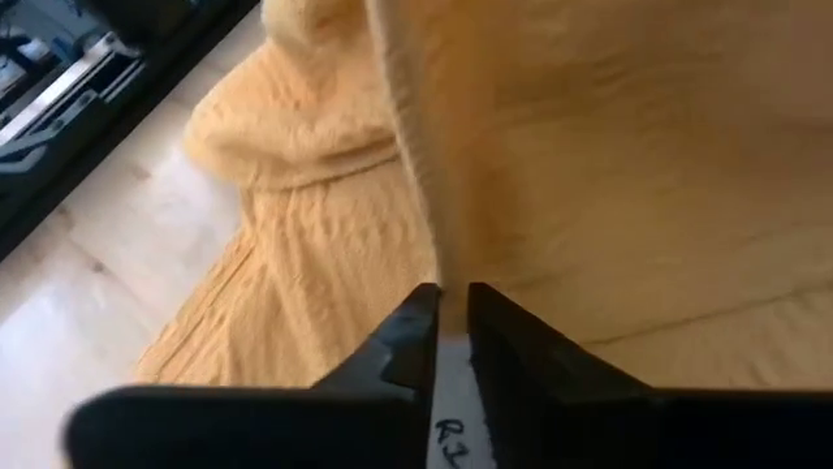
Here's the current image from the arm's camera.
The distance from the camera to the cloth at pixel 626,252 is 11.9 centimetres.
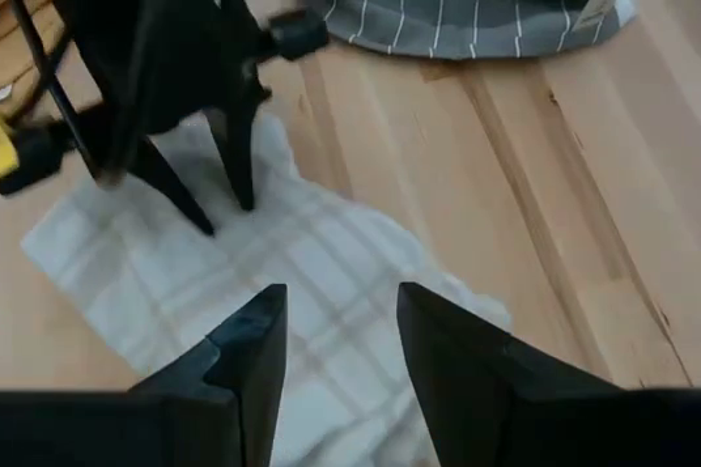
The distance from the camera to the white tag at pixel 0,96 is 32.2 centimetres.
